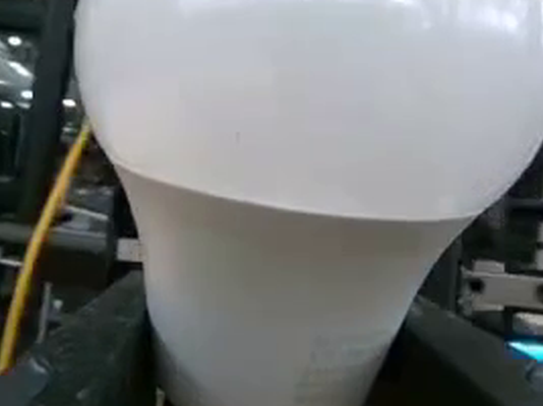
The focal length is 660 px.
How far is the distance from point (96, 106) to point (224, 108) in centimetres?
1.8

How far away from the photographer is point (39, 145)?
32.06 inches

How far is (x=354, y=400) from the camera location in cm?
9.1

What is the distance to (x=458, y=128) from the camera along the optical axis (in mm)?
69

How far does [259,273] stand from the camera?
7.4 centimetres

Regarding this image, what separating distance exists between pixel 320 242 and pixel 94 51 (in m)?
0.03

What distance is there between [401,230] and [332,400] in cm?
2.9

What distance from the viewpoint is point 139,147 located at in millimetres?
71

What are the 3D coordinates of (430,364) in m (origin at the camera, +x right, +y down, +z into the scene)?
(0.018, 0.018, 0.079)

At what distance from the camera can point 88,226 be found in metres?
0.79

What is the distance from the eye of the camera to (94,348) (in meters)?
0.07

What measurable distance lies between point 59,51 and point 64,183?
182 millimetres

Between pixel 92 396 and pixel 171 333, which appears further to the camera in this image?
pixel 171 333

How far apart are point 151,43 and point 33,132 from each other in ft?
2.65

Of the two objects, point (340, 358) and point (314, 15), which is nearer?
point (314, 15)

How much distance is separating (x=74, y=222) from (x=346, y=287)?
2.476 feet

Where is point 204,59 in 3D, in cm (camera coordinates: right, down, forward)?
(-0.7, -1.4, 6.5)

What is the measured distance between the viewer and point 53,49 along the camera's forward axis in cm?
81.4

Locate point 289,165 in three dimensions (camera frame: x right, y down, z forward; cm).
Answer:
(0.2, -0.4, 6.7)

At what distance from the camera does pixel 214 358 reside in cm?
8.3
